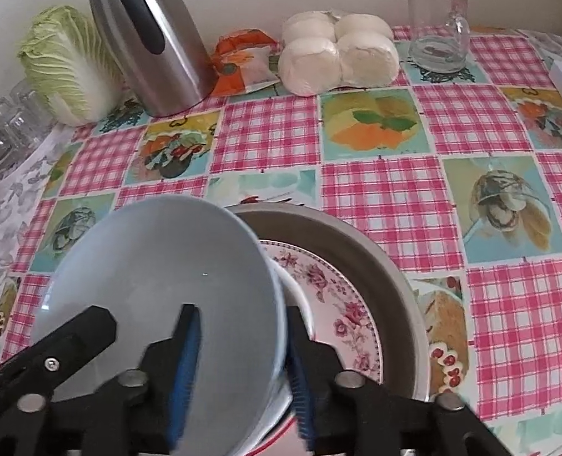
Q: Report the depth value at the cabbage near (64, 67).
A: 0.380m.
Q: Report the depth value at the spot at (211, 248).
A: 0.135m.
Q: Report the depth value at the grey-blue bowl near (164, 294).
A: 0.146m.
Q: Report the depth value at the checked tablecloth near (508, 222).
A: 0.261m.
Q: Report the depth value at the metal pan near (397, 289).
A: 0.196m.
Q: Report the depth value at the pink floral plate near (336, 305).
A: 0.215m.
